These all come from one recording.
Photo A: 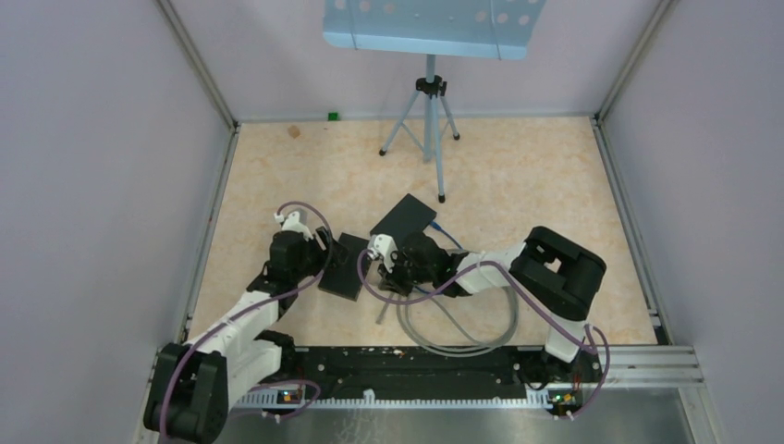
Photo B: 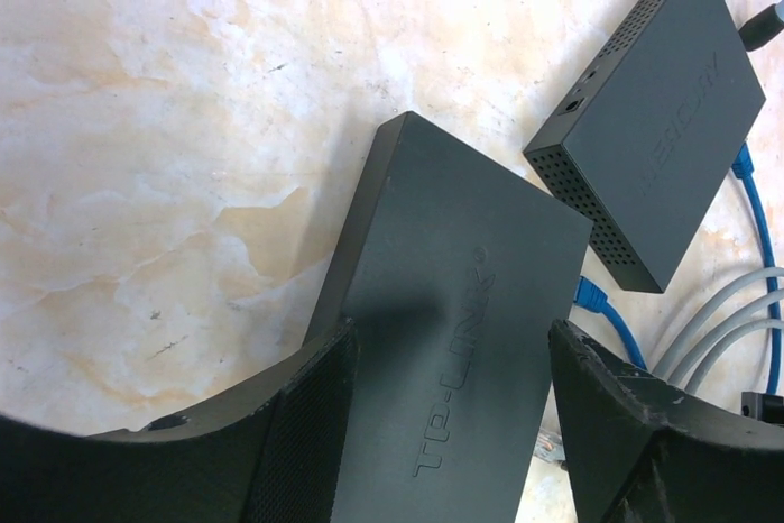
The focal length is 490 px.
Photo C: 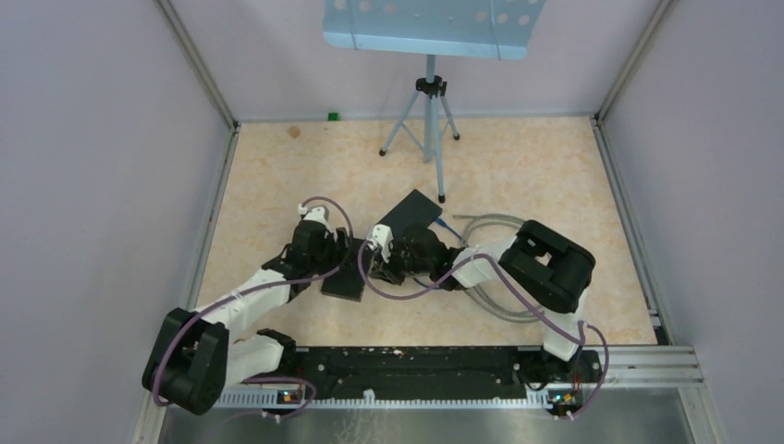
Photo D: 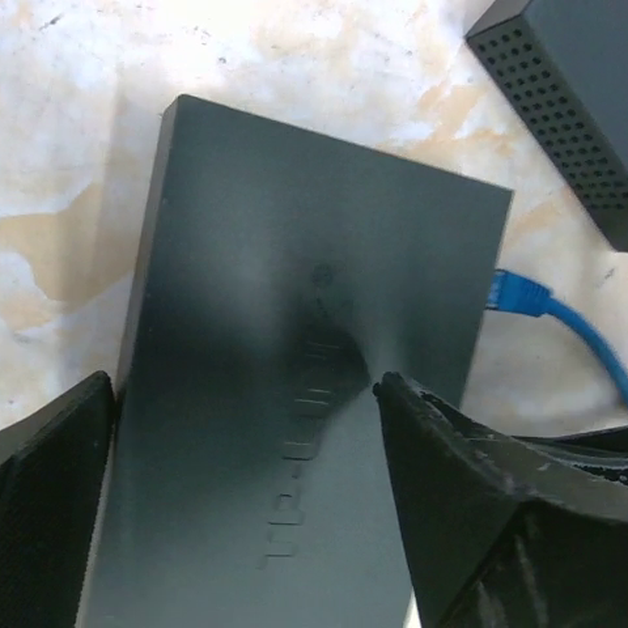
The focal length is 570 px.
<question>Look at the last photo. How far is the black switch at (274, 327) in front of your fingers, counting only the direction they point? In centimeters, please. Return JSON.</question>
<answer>{"value_cm": 0.9}</answer>
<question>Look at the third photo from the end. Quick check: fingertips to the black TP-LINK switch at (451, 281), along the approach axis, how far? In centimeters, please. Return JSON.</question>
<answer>{"value_cm": 2.8}</answer>
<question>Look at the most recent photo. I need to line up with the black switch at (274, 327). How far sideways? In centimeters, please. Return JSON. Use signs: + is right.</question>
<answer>{"right_cm": 0.6}</answer>
